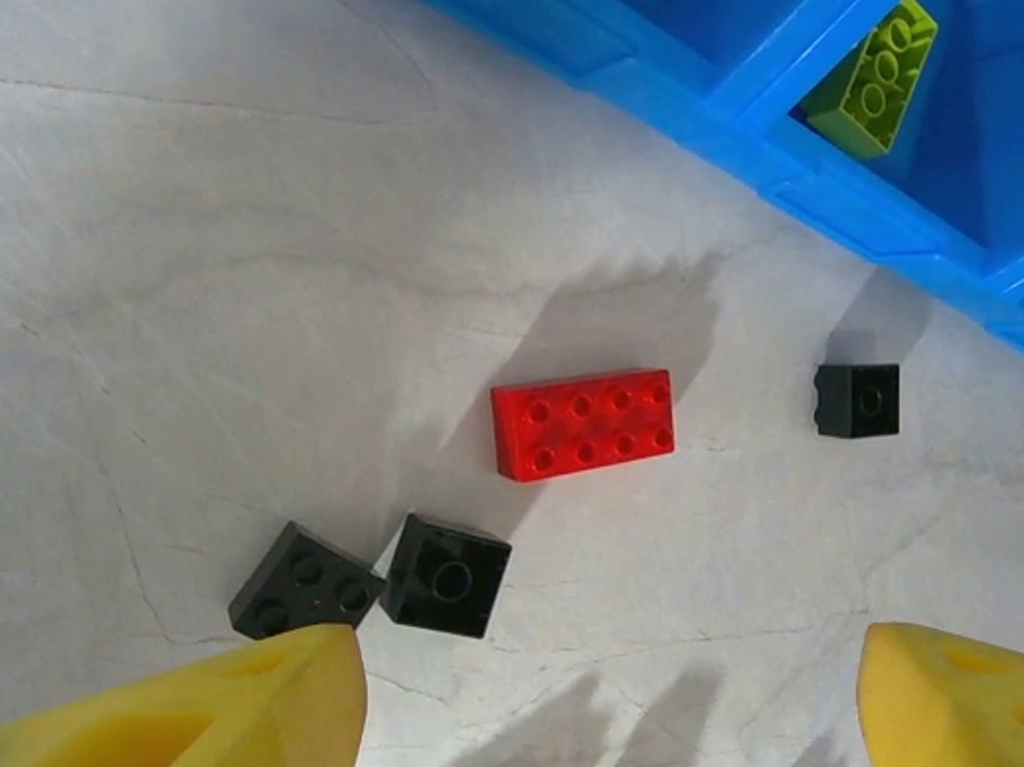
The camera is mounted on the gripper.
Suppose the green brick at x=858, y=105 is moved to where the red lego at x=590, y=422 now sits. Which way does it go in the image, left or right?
left
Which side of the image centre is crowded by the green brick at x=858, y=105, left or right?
right
